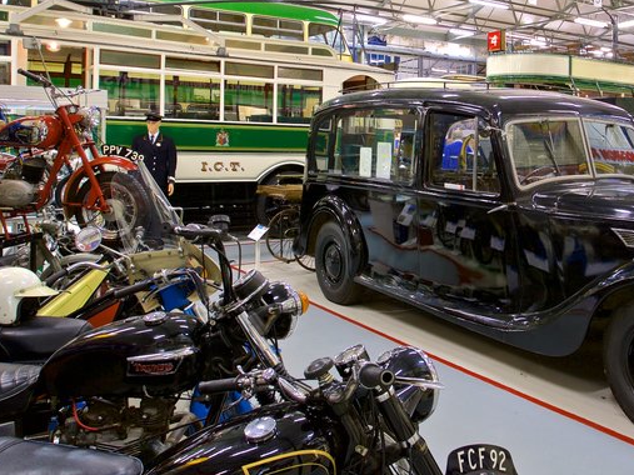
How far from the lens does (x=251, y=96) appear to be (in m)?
8.32

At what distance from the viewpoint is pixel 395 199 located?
4313 mm

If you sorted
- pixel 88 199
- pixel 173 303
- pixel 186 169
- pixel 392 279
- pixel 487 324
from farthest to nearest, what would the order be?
pixel 186 169 > pixel 88 199 > pixel 392 279 > pixel 487 324 > pixel 173 303

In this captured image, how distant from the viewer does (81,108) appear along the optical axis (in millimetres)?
5637

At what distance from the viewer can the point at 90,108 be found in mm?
6185

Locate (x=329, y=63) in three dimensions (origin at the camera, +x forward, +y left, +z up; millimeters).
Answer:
(8696, -194, 2420)

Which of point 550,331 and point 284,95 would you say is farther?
point 284,95

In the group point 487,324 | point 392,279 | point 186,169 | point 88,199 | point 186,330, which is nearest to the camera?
point 186,330

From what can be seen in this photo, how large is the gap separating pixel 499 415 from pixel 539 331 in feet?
1.60

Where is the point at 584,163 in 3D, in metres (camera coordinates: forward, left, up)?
(3.56, -1.62, 0.45)

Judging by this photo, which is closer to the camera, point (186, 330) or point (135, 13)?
point (186, 330)

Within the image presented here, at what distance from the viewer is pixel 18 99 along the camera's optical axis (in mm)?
6499

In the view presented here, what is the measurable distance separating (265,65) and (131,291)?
6093 mm

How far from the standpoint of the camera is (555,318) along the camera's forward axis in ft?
9.99

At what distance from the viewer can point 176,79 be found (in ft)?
26.0

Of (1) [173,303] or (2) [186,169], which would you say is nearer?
(1) [173,303]

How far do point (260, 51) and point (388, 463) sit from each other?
7.73 meters

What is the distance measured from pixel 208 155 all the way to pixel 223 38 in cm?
161

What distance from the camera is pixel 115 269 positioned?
133 inches

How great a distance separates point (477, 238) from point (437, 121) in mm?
862

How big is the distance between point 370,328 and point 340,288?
0.64 meters

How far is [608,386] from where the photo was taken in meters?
3.18

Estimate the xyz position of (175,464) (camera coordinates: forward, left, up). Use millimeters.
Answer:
(1404, 278, -465)
